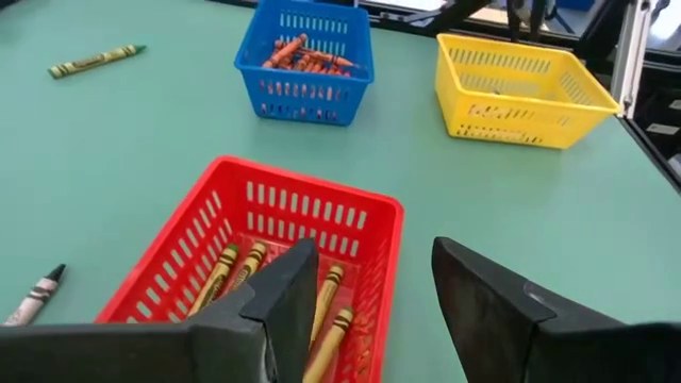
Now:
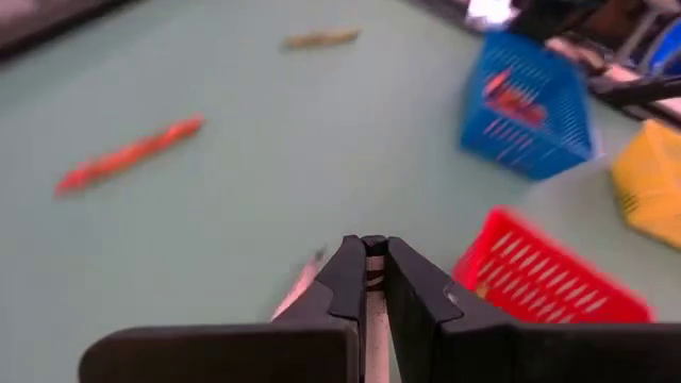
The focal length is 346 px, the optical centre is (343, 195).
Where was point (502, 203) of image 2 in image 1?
[309, 156]
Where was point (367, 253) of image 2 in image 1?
on the gripper
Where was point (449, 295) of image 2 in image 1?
on the gripper
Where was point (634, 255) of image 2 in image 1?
[464, 162]
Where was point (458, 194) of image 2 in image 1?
hidden
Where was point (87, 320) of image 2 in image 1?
out of view
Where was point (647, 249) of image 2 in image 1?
[477, 152]
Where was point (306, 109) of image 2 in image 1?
[82, 132]
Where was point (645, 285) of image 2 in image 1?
[475, 186]
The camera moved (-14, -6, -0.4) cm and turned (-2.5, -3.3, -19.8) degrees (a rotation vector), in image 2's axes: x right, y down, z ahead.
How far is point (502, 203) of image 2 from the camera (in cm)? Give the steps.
In image 1: (309, 156)
Lens distortion: small
With the camera's turn undone = (309, 156) rotated by (2.5, 3.3, 19.8) degrees = (346, 135)
Parallax in x = 346 − 502 = -156 px
Pixels from centre = 346 − 343 = 3 px
Depth = (focal length × move right − pixels from centre × move ahead) ÷ parallax = (346 × (-14) − 3 × (-0.4)) ÷ (-156) = (-4844 − (-1.2)) ÷ (-156) = -4842.8 ÷ (-156) = 31.0 cm
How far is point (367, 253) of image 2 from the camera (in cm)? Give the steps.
In image 1: it moves with the camera, so can't triangulate
Depth by eye ≈ 9.4 cm
